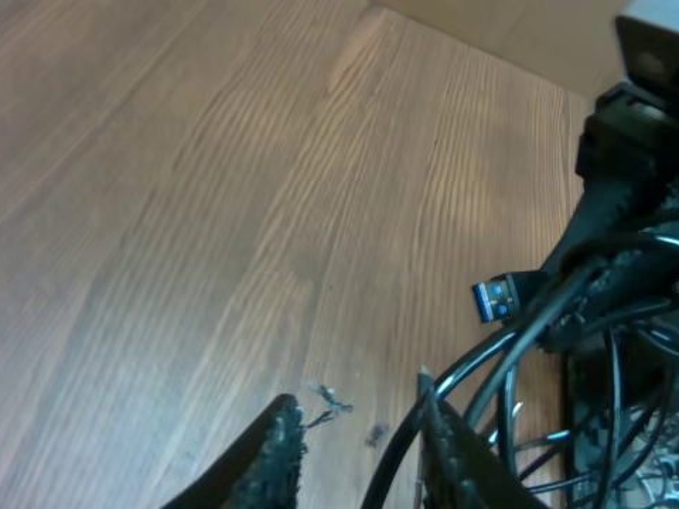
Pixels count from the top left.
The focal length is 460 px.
Which one's nearer, the spot at pixel (60, 150) or the spot at pixel (331, 125)? The spot at pixel (60, 150).
Estimate the distance between the camera and the spot at pixel (132, 301). Roughly 431 mm.
Checking: how far is the spot at pixel (409, 332) from my camera right now? Roughly 483 mm.
Please determine how far apart the spot at pixel (409, 332) and the spot at pixel (566, 47) are. Roughly 580 mm.
Range to the spot at pixel (153, 474)? Roughly 369 mm.
Is the spot at pixel (566, 47) nearer to the camera than the spot at pixel (19, 103), or the other way round? The spot at pixel (19, 103).
